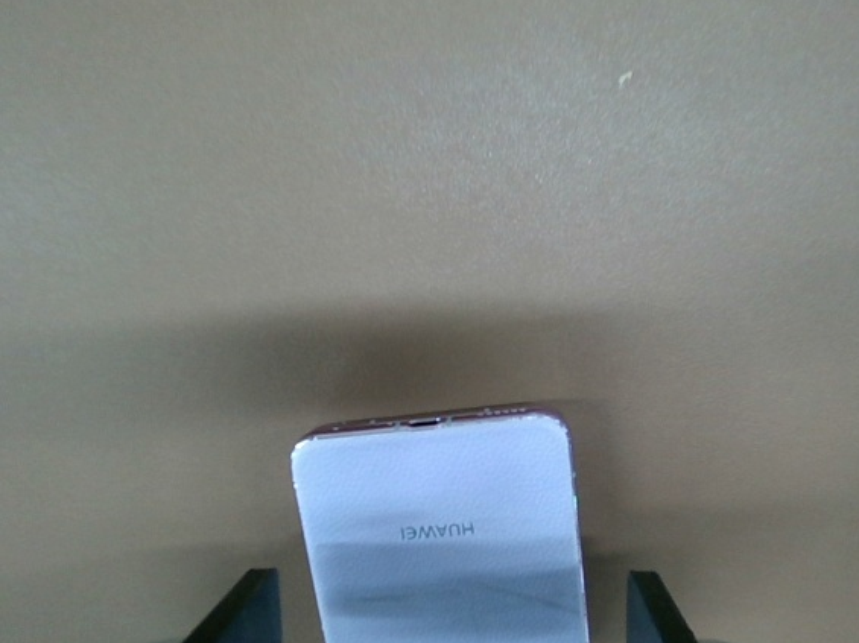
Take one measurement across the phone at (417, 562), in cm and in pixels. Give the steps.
Real span ~ 6.8 cm
Opposite edges: (312, 572), (580, 547)
Span in pixels = sqrt((580 - 312)**2 + (572 - 547)**2) = 269 px
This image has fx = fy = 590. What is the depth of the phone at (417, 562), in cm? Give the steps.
Distance from the camera = focal length * real span / span in pixels = 590 * 6.8 / 269 = 14.9 cm
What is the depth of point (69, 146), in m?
0.147
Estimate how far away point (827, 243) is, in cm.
15.5
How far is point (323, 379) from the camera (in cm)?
16.0
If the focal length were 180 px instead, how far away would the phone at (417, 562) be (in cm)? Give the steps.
Distance from the camera = focal length * real span / span in pixels = 180 * 6.8 / 269 = 4.6 cm
